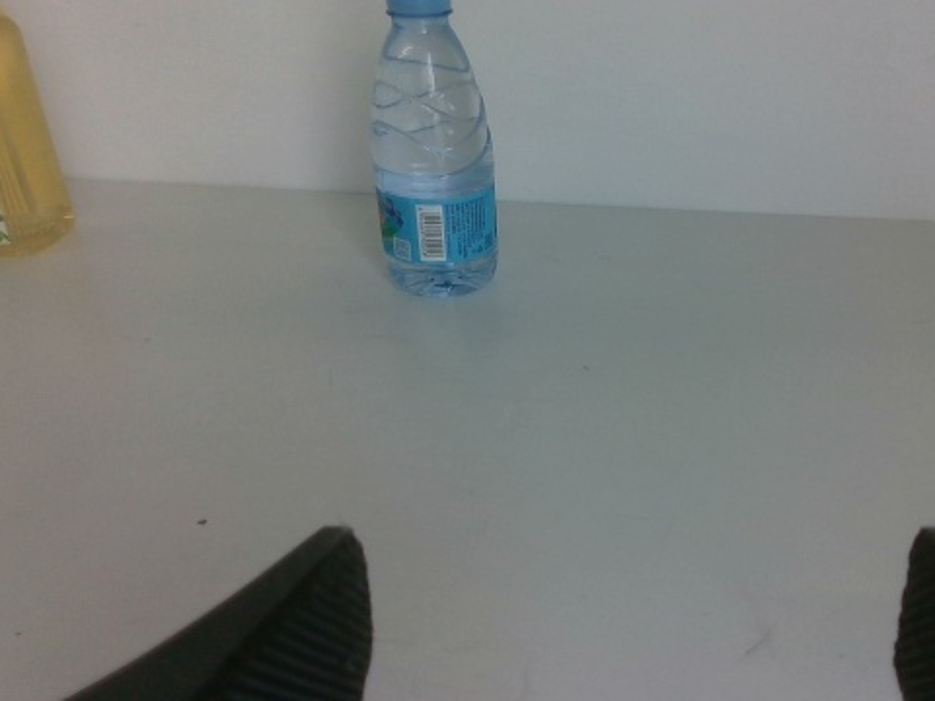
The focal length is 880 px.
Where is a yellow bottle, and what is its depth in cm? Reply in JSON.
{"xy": [10, 145], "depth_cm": 53.6}
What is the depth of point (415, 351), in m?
0.468
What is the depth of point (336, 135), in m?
0.624
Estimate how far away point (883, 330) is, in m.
0.504
